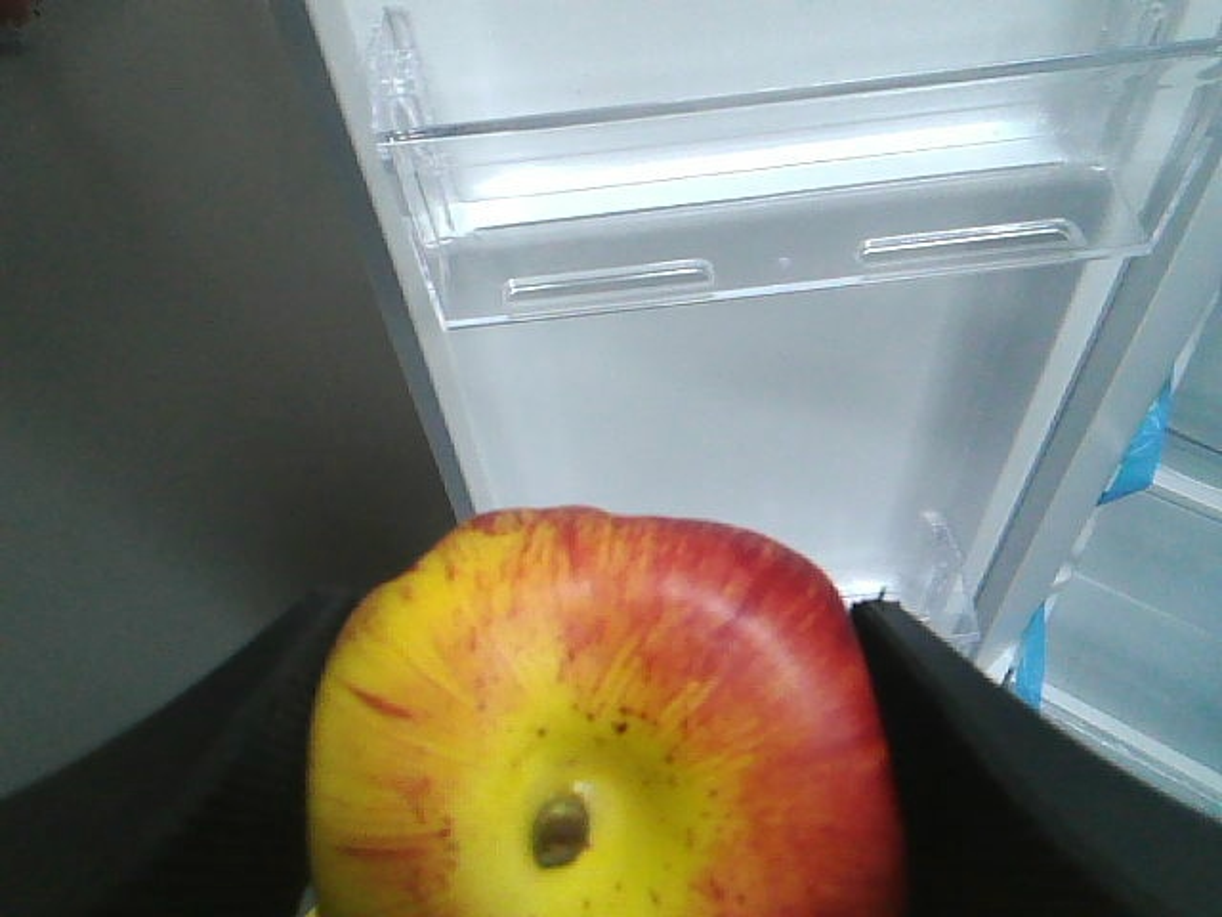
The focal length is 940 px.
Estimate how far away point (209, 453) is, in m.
1.779
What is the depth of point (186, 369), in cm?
194.1
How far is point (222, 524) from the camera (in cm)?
166.7
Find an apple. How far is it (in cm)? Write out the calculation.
Pixel: (596, 711)
Edge pixels: (316, 712), (875, 712)
Size in the image = 875 − 316 = 559 px
Actual size ≈ 5.6 cm
Depth = focal length × actual size ÷ size in the image = 940 × 5.6 ÷ 559 = 9.4 cm
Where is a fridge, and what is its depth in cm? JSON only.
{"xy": [850, 281], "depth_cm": 36.2}
